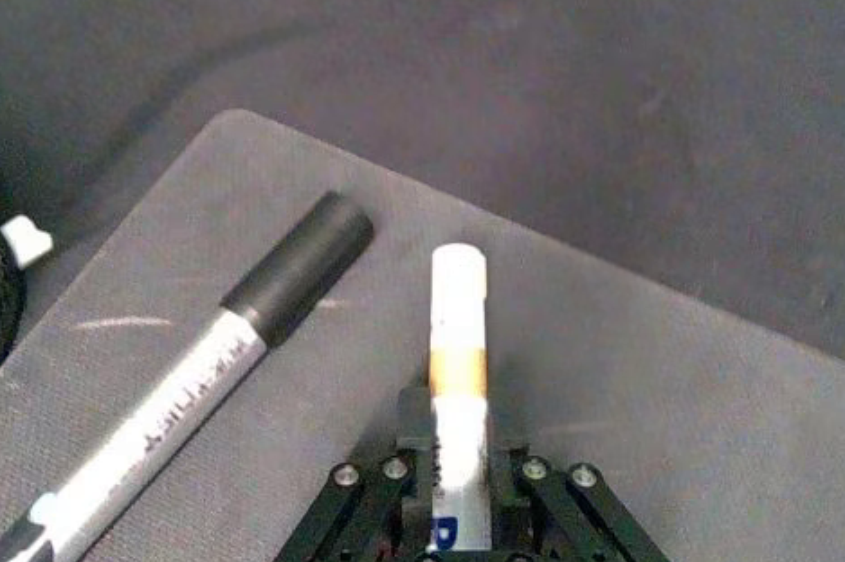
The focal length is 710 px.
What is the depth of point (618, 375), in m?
0.194
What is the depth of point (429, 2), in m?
0.278
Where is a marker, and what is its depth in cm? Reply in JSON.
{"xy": [460, 501], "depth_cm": 14.6}
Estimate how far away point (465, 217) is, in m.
0.221
